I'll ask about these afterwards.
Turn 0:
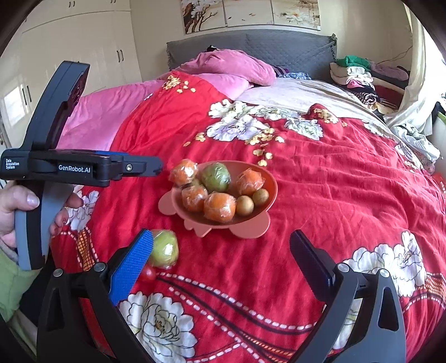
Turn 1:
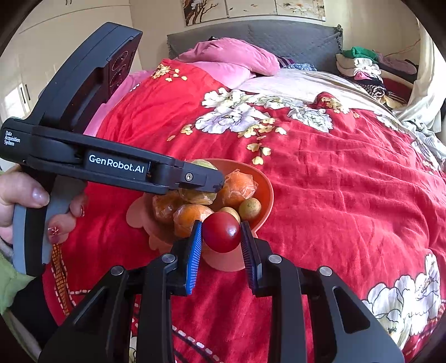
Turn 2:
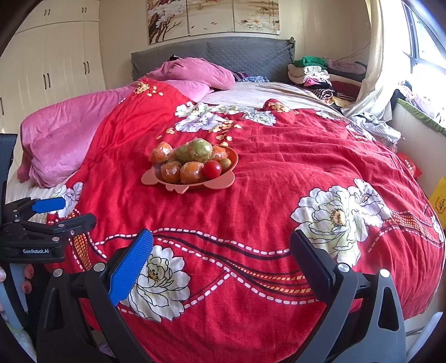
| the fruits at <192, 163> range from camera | 256 millimetres |
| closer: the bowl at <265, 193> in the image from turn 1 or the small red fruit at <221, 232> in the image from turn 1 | the small red fruit |
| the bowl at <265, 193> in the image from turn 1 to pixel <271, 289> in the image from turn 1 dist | 116 millimetres |
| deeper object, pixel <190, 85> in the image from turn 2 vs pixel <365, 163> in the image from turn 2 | pixel <190, 85> in the image from turn 2 |
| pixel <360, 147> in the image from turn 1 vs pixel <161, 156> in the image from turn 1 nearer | pixel <161, 156> in the image from turn 1 |
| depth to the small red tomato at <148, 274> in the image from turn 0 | 165 millimetres |
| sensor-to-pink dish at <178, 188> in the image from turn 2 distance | 240 millimetres |
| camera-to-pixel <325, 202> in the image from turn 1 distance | 165 millimetres |
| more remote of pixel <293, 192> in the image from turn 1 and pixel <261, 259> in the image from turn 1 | pixel <293, 192> in the image from turn 1 |
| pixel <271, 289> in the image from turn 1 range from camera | 63 millimetres |
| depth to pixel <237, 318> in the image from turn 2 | 126 millimetres |
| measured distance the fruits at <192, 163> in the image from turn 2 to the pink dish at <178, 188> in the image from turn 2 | 44 millimetres |
